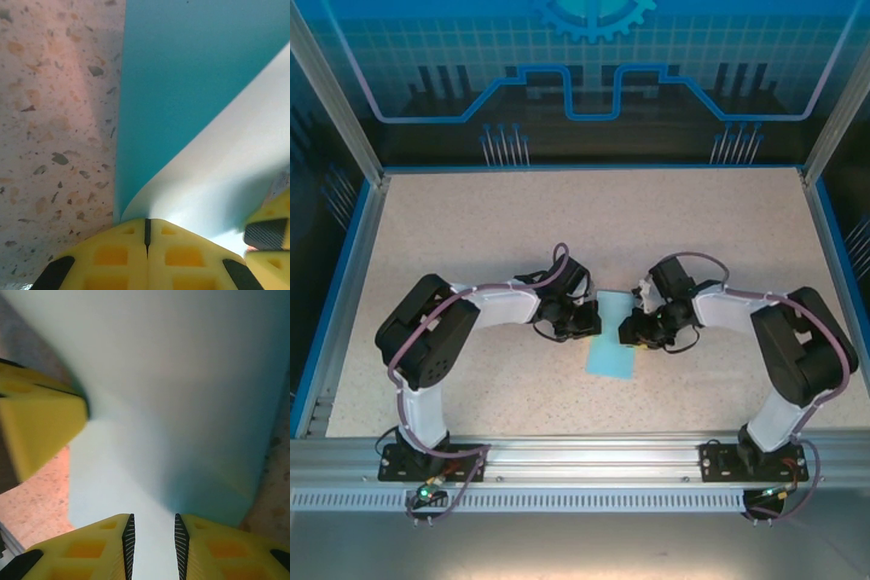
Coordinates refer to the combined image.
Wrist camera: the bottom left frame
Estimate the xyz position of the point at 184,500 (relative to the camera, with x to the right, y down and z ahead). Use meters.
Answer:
(0.016, 0.027, 0.095)

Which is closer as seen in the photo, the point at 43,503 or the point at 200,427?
the point at 200,427

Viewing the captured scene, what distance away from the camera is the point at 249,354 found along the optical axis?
6.2cm

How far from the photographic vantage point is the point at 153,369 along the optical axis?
0.084 meters

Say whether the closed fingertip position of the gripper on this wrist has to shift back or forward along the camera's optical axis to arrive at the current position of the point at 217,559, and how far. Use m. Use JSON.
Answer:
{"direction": "back", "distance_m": 0.035}

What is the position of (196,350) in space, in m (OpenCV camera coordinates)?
(0.016, -0.025, 0.071)

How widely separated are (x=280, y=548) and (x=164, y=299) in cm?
7.9

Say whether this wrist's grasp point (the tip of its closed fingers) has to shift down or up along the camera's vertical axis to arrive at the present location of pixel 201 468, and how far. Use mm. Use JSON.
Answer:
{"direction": "up", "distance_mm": 24}

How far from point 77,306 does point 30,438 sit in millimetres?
57

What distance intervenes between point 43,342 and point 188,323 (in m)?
0.084

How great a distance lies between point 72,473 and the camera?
147 millimetres

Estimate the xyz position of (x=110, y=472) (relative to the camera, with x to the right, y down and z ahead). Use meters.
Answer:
(-0.018, 0.019, 0.120)

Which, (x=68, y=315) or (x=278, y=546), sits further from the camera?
(x=68, y=315)

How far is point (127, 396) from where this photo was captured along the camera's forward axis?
9.6 centimetres

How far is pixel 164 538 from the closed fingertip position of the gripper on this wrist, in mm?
23

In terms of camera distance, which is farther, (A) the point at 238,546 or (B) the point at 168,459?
(B) the point at 168,459

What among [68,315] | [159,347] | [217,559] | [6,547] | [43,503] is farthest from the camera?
[6,547]

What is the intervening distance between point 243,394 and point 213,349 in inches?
0.61

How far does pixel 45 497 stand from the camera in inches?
7.43

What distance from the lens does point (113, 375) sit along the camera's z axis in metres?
0.097

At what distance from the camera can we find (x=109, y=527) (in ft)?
0.254

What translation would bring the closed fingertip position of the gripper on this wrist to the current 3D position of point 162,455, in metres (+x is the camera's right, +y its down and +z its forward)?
(0.003, -0.027, 0.002)

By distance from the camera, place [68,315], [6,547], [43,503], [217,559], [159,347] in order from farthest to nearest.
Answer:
1. [6,547]
2. [43,503]
3. [68,315]
4. [159,347]
5. [217,559]

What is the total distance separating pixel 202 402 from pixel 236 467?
2.4cm

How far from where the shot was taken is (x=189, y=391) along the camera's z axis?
7.7cm

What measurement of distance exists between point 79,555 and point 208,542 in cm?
3.7

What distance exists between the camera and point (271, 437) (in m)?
0.065
